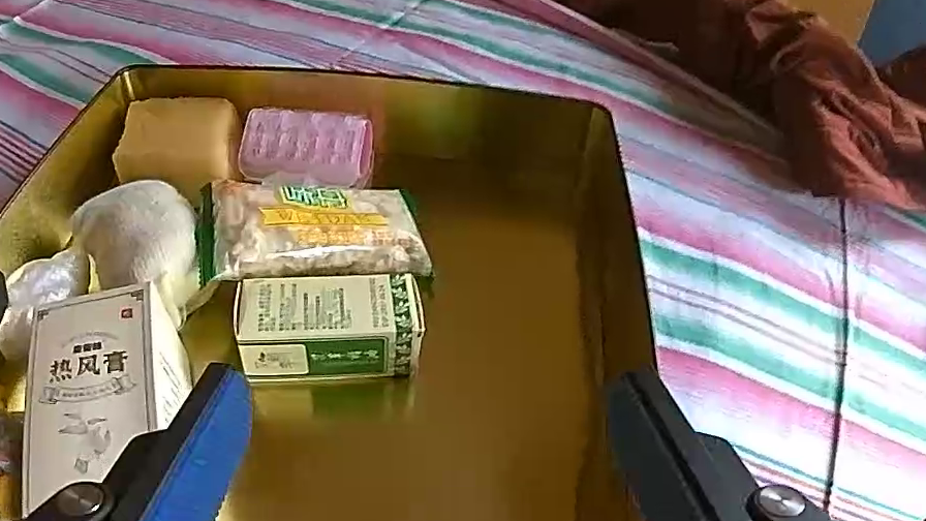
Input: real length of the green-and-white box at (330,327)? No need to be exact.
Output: Estimated 71 millimetres.
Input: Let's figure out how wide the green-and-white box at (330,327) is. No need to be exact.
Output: Something like 42 millimetres.
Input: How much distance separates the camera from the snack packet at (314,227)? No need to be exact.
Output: Roughly 262 millimetres.
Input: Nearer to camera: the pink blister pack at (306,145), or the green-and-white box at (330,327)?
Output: The nearer one is the green-and-white box.
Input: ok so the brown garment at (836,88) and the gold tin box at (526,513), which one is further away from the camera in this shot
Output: Probably the brown garment.
